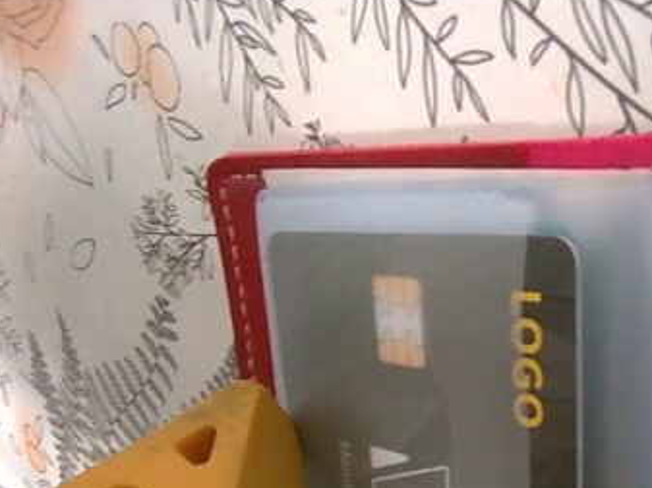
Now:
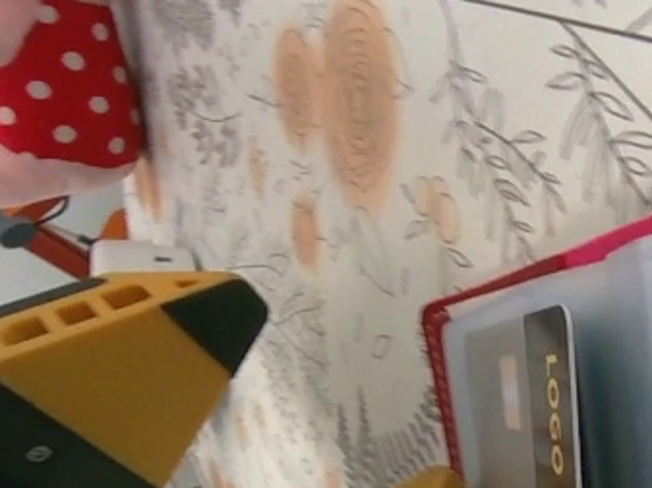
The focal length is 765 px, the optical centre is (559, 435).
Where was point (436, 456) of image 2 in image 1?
[174, 382]
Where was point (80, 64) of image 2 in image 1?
out of view
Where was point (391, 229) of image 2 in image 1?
[83, 97]
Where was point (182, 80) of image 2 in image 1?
out of view
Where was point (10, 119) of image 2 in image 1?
out of view
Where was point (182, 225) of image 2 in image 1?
out of view
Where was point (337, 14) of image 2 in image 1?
out of view
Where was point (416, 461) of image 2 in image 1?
[149, 393]
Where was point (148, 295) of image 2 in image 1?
out of view
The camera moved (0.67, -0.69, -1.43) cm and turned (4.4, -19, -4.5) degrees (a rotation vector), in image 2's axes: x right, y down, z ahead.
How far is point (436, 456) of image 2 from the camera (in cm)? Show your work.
In image 1: (174, 382)
Lens distortion: small
With the camera's turn undone = (174, 382) rotated by (-4.4, 19, 4.5) degrees = (458, 426)
Disparity in y = 426 − 456 = -30 px
Pixels from centre = 426 − 435 = -9 px
Depth = (focal length × move down − pixels from centre × move ahead) / disparity = (765 × (-0.69) − (-9) × (-1.43)) / (-30) = (-527.85 − 12.87) / (-30) = -540.72 / (-30) = 18.0 cm
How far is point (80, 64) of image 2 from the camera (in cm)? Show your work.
In image 1: out of view, so can't triangulate
Estimated depth ≈ 34.0 cm
